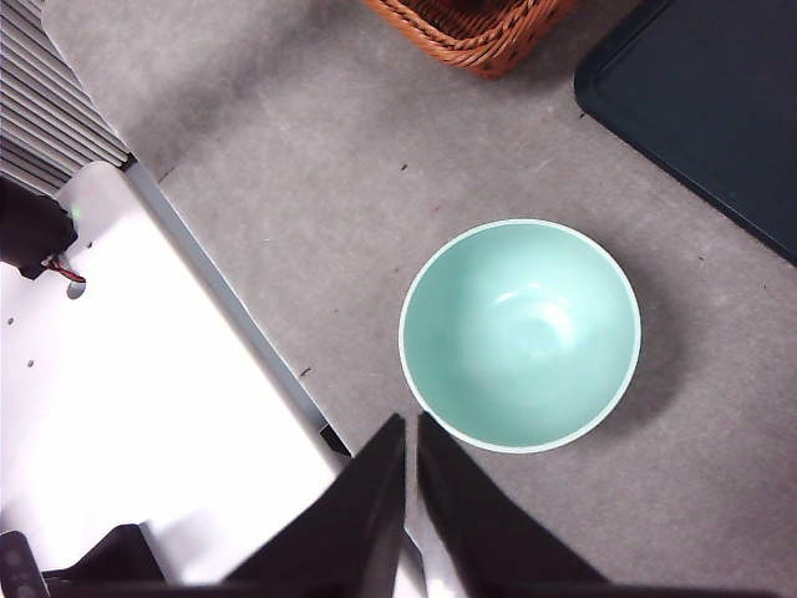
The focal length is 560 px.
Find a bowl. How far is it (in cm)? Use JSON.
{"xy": [521, 334], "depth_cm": 32.8}
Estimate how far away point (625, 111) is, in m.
0.350
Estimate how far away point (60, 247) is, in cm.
45.5
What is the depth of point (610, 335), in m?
0.283
